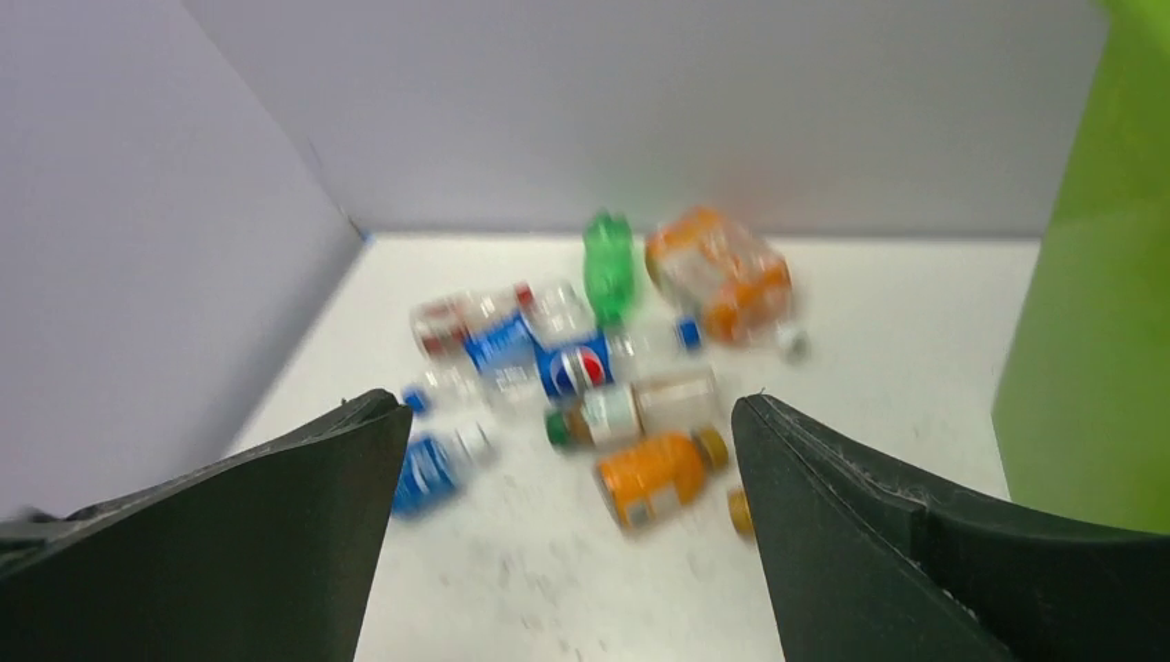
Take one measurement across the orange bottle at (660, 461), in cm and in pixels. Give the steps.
Actual span ~ 6.6 cm
Endpoints: (648, 437), (682, 505)
Apparent span = sqrt((682 - 648)**2 + (505 - 437)**2) = 76 px
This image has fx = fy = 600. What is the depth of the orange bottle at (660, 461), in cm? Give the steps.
Distance = focal length * actual span / apparent span = 600 * 6.6 / 76 = 52.1 cm
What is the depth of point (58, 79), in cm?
59.1
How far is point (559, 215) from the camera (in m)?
0.802
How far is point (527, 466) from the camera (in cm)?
61.3
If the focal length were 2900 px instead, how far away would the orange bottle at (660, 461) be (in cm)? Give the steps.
Distance = focal length * actual span / apparent span = 2900 * 6.6 / 76 = 251.8 cm
